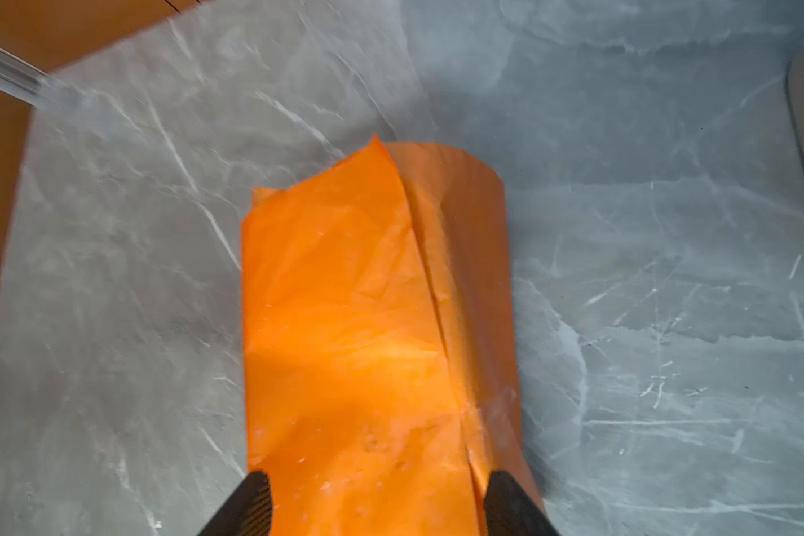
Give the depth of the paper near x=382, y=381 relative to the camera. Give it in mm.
177 millimeters
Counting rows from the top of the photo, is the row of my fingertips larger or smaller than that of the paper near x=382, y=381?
larger
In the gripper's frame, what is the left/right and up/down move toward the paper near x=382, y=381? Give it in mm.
right 2 millimeters and down 32 millimeters
